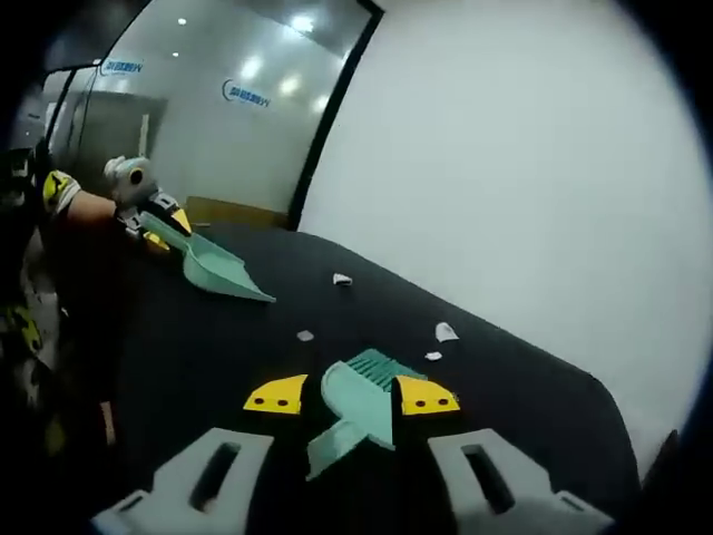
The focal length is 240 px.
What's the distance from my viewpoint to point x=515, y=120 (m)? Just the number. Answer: 0.471
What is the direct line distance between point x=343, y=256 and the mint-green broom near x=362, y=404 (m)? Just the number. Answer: 0.592
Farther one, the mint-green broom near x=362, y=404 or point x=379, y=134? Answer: point x=379, y=134
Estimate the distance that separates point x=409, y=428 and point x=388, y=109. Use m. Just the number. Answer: 1.024
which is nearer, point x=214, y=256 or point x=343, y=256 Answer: point x=214, y=256
